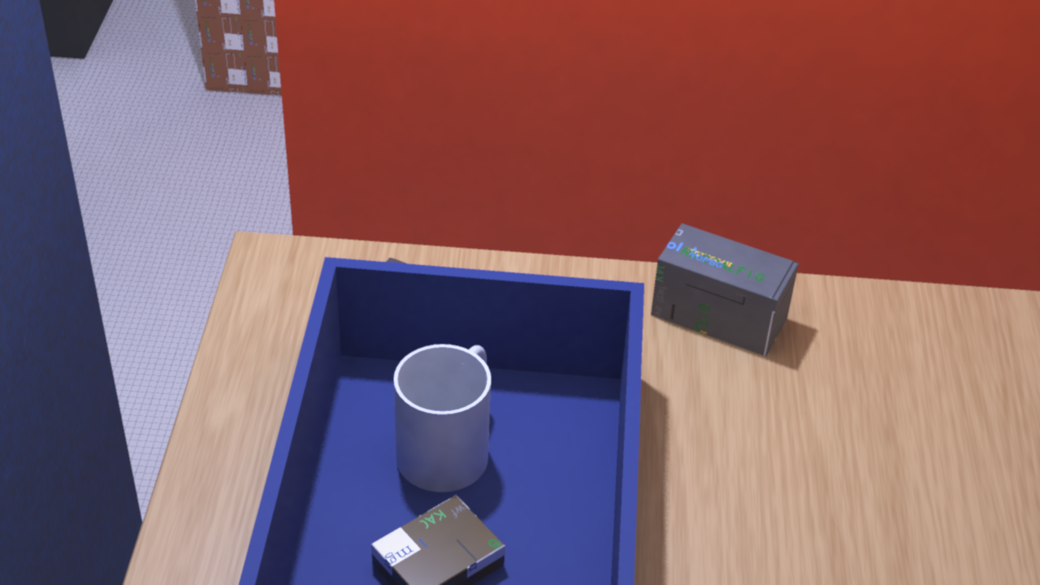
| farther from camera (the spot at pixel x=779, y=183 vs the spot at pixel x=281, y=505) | the spot at pixel x=779, y=183 |
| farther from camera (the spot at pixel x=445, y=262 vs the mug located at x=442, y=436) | the spot at pixel x=445, y=262 |
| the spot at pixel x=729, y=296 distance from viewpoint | 1.54 meters |
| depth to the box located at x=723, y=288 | 1.54 meters |
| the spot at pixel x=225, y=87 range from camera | 2.95 meters |
